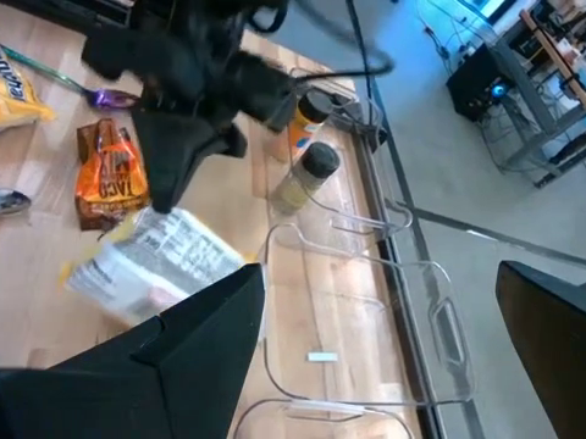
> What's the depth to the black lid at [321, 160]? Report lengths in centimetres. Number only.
48.9
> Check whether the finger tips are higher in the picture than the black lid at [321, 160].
no
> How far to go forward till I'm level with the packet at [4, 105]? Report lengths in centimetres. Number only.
28.5
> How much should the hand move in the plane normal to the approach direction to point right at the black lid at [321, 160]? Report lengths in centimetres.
left 5.0, down 5.1
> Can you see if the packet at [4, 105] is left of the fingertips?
yes
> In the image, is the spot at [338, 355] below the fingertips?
yes
